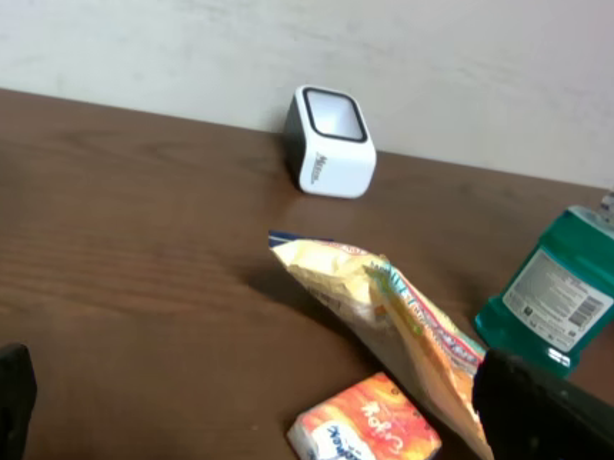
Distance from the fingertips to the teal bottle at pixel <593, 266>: 12.7 inches.
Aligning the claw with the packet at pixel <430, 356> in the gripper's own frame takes 4.1 inches to the right and 4.8 inches down.
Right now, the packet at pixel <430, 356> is 8.2 inches from the gripper tips.
